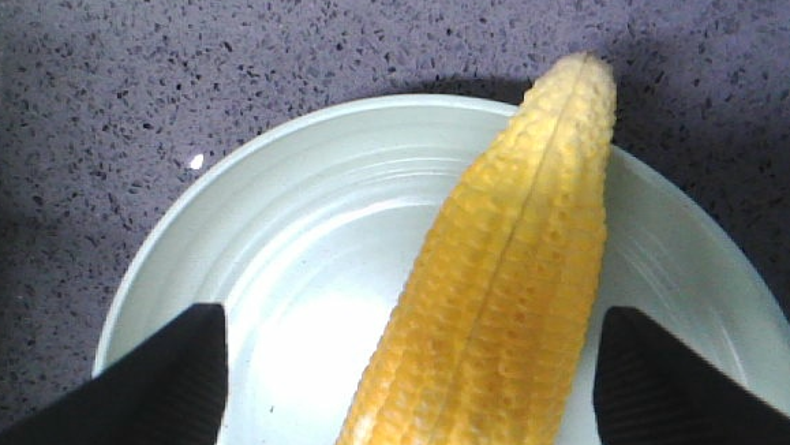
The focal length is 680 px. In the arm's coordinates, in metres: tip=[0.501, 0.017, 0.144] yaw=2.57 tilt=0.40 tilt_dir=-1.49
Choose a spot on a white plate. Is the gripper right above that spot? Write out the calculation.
White plate: pixel (300, 231)
Spot straight below the gripper: (439, 331)
Offset right in the picture ≈ -0.053 m
Offset up in the picture ≈ 0.012 m
Picture right, in the arm's axes = (cos(yaw), sin(yaw)) = (cos(2.57), sin(2.57)) = (-0.841, 0.541)
Picture up, in the arm's axes = (-sin(yaw), cos(yaw)) = (-0.541, -0.841)
Move = offset right * picture right + offset up * picture up = -0.053 * (-0.841, 0.541) + 0.012 * (-0.541, -0.841) = (0.038, -0.039) m
Target = tip + move = (0.501, 0.017) + (0.038, -0.039) = (0.539, -0.022) m
Length of the move = sqrt(0.038^2 + (-0.039)^2) = 0.054 m
Lined up (within 0.02 m)? 0.054 >= 0.02, so no
